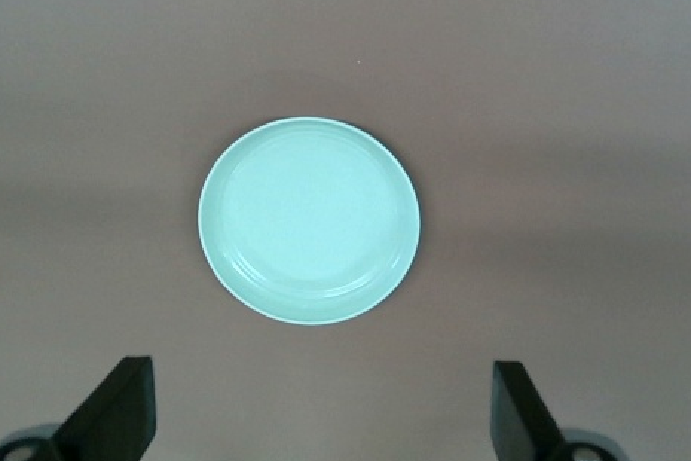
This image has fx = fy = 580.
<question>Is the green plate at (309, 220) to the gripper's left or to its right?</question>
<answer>left</answer>
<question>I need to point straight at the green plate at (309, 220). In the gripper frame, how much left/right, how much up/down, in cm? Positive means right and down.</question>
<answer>-3.8, 3.6</answer>
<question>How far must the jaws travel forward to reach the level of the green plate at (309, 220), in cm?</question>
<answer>37.2</answer>
